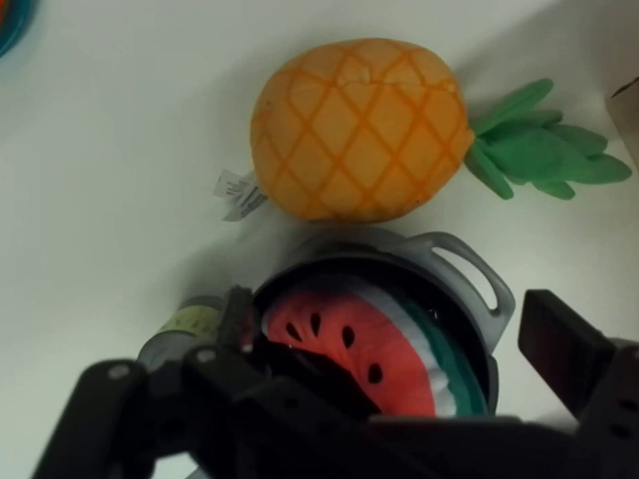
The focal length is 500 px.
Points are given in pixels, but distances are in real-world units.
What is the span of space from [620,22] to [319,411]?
10.66 inches

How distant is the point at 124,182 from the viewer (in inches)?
11.36

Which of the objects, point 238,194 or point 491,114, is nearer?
point 491,114

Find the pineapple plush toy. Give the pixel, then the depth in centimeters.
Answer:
(357,132), 20.3 centimeters

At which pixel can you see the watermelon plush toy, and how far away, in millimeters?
(367, 342), 215 millimeters

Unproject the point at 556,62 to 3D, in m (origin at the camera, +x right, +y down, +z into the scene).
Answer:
(0.123, -0.092, 0.269)

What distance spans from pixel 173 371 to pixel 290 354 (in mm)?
143

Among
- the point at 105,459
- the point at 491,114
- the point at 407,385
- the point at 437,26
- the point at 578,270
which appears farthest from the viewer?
the point at 578,270

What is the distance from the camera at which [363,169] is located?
0.21 meters

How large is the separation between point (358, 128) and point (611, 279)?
0.18 metres

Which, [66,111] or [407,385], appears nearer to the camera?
[407,385]

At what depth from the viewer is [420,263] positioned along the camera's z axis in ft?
0.68

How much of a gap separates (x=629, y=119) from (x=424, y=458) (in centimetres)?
22.6

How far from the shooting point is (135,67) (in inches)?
10.87

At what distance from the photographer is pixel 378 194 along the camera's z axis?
0.706ft

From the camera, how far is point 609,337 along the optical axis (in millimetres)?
300

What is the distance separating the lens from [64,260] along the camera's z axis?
299 mm

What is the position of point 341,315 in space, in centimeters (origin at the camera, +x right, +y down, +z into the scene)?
(1.0, 3.4, 22.6)

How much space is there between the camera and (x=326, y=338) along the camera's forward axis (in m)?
0.23

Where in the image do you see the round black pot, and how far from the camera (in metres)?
(439,267), 0.206 metres
